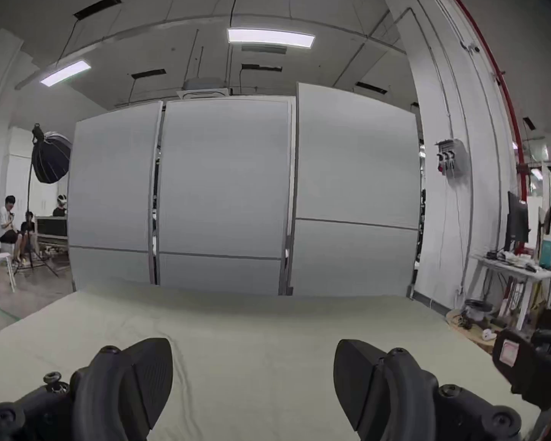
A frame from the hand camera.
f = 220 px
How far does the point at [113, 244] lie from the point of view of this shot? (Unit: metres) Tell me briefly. Roughly 1.42 metres.
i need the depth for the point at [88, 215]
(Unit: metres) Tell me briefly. 1.39 metres from the camera.
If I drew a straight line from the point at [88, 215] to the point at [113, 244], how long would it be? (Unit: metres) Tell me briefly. Close to 0.37 metres.
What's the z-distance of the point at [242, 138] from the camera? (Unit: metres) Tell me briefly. Approximately 1.53 metres.
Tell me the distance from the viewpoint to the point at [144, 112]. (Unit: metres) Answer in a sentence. The camera is 1.41 metres from the point at [144, 112].
